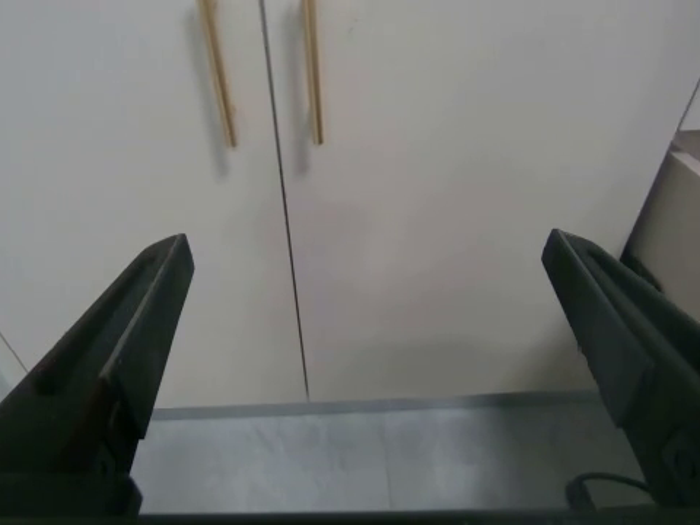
<question>Of the spot at <490, 483> and the spot at <200, 325>, which lies nearer to the camera?</question>
<answer>the spot at <200, 325></answer>
<question>Give the 3D distance separating the spot at <120, 118> and the spot at <253, 293>. No need to be exact. Don't use digits.</question>
<answer>twenty-four centimetres</answer>
<question>Relative to the camera, is the spot at <311, 61> farther off than the spot at <253, 293>? (Y/N)</question>
<answer>N</answer>
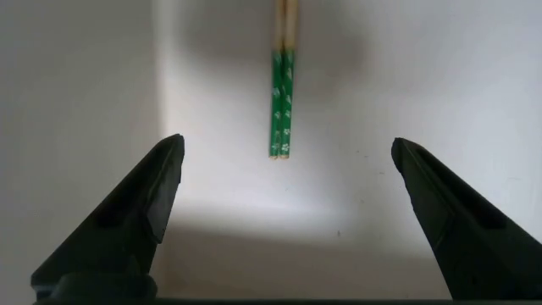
<question>Of the spot at <268, 244> and the spot at <16, 227>, which lies nearer to the camera?</question>
<answer>the spot at <16, 227></answer>
<question>Give the 3D distance separating the spot at <16, 227> and the spot at <539, 224>. No need to be exact. Don't use digits.</question>
<answer>thirty-two centimetres</answer>
